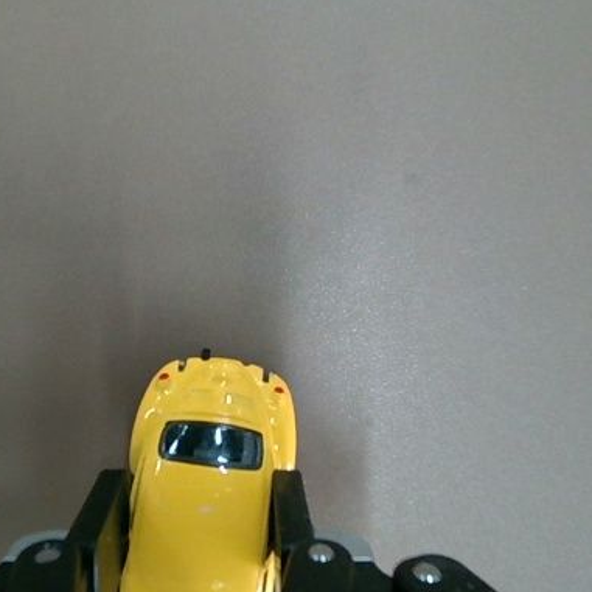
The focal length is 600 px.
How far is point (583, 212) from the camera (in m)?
0.186
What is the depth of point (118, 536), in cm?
14.6
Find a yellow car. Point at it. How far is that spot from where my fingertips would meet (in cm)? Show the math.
Where the fingertips would meet: at (198, 503), depth: about 16.4 cm
Yellow car: at (212, 435), depth: about 14.5 cm
Forward = object depth - fingertip depth = 14.5 - 16.4 = -1.9 cm
Right of the fingertips: about 0.4 cm
Down from the fingertips: about -2.4 cm
Total distance = sqrt(forward^2 + right^2 + down^2) = sqrt((-1.9)^2 + 0.4^2 + (-2.4)^2) = 3.1 cm
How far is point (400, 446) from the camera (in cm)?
17.9
